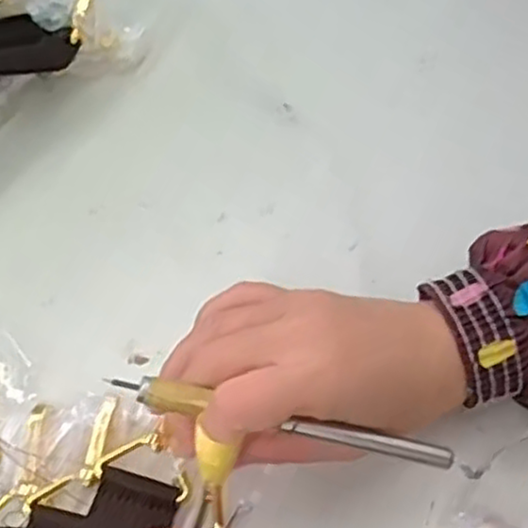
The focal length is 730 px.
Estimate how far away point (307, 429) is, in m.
0.279
